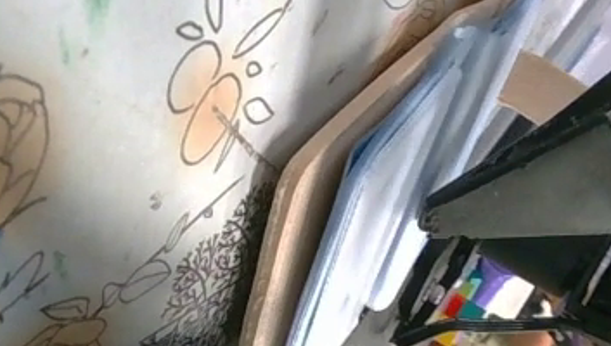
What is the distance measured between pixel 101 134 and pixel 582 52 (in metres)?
0.595

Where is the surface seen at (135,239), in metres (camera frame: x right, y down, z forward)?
(-0.021, 0.009, 0.094)

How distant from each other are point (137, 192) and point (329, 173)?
0.055 metres

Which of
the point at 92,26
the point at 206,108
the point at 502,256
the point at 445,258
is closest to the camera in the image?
the point at 92,26

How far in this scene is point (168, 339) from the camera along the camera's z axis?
0.120m

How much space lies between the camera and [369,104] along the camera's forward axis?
14.1 cm

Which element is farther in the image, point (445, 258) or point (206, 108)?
point (445, 258)

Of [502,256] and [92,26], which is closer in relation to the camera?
[92,26]

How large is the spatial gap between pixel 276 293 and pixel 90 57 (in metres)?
0.081

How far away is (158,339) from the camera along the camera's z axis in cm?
11.5

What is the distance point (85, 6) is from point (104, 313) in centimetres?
4.5

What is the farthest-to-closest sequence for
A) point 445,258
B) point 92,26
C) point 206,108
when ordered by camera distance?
point 445,258 → point 206,108 → point 92,26

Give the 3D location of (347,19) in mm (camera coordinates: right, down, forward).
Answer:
(7, -24, 122)

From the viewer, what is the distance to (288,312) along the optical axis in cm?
15.6

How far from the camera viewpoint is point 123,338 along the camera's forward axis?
10.4 centimetres

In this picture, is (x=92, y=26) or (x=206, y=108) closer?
(x=92, y=26)

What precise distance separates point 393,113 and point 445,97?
0.030m

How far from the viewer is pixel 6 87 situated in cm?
6.1

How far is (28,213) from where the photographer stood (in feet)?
0.234

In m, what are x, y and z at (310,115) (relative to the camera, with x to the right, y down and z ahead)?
(0.001, -0.009, 0.129)

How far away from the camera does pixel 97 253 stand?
3.42 inches

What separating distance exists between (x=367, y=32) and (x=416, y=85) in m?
0.033

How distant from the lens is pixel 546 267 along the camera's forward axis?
395 mm
